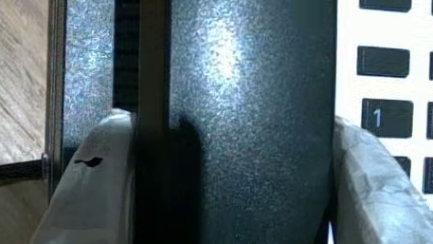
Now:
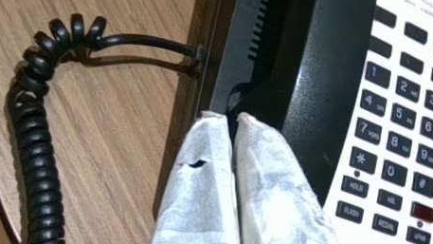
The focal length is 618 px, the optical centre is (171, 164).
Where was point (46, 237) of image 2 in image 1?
out of view
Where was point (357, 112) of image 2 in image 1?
hidden
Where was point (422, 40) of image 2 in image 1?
out of view
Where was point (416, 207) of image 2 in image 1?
out of view
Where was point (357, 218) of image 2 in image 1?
out of view
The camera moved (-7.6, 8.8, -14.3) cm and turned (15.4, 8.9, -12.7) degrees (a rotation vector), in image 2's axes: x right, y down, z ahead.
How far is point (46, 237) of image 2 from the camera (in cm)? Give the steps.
In image 1: out of view, so can't triangulate
Depth ≈ 24.4 cm
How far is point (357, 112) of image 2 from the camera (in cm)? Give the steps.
In image 1: hidden, so can't triangulate
Depth ≈ 30.4 cm
